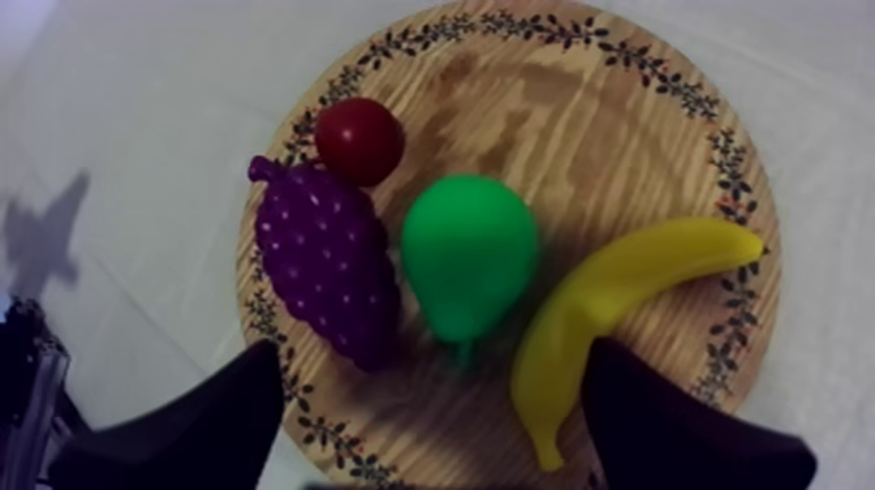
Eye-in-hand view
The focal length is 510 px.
Quick one: is the pear under 1.2 inches wide? No
Estimate how far from the lens the pear is. 9.2 inches.
Tell me if the small red fruit would slide into a 0.99 inches opening without touching the sides. No
What's the spatial distance between the wooden board @ (612, 129) and the pear @ (470, 254)? That's roughly 4.6 inches.
Who's farther from the camera here, the wooden board or the banana? It's the wooden board.
Compute the depth of the small red fruit in camera coordinates. It's roughly 10.7 inches from the lens.
